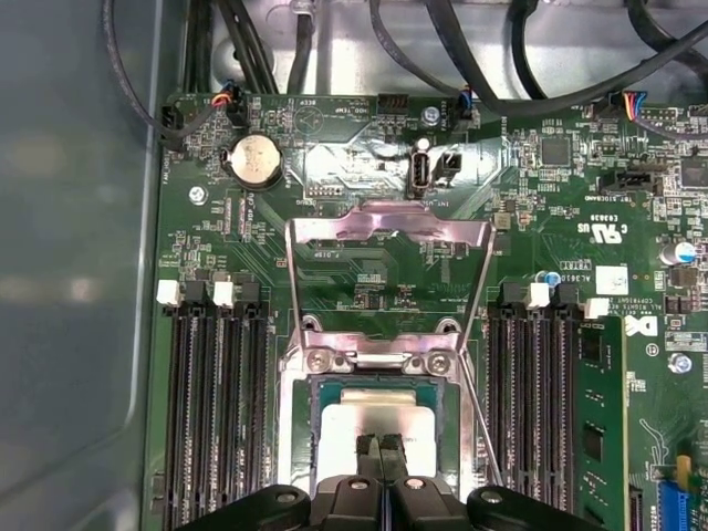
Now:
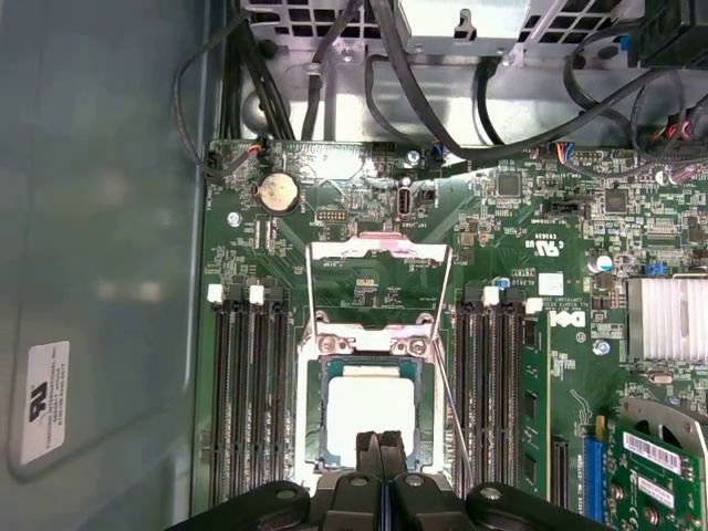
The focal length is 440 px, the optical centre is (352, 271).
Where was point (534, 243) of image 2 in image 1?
[590, 227]
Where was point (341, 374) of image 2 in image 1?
[338, 400]
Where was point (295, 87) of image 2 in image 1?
[281, 33]
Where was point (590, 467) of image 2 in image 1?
[669, 523]
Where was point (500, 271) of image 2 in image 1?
[546, 263]
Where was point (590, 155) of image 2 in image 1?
[660, 113]
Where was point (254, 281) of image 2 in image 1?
[224, 276]
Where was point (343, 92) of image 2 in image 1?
[340, 37]
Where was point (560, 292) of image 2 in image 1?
[624, 291]
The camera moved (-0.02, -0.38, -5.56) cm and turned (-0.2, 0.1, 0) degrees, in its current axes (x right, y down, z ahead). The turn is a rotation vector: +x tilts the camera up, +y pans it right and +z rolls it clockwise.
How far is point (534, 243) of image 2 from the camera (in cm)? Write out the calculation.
Match in image 1: (590, 227)
Lens distortion: small
Corrected for the turn = (590, 227) rotated by (0.2, -0.1, 0) degrees = (589, 225)
Disparity in x = 589 - 534 = 55 px
Pixels from centre = 589 - 352 = 237 px
Depth = (focal length · move right - pixels from centre · move ahead) / disparity = (440 · (-0.02) - 237 · (-5.56)) / 55 = (-8.8 - (-1317.72)) / 55 = 1308.92 / 55 = 23.8 cm
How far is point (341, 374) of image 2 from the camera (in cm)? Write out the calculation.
Match in image 1: (338, 400)
Lens distortion: small
Corrected for the turn = (338, 400) rotated by (0.2, -0.1, 0) degrees = (337, 398)
Disparity in y = 398 - 374 = 24 px
Pixels from centre = 398 - 271 = 127 px
Depth = (focal length · move down - pixels from centre · move ahead) / disparity = (440 · (-0.38) - 127 · (-5.56)) / 24 = (-167.2 - (-706.12)) / 24 = 538.92 / 24 = 22.5 cm
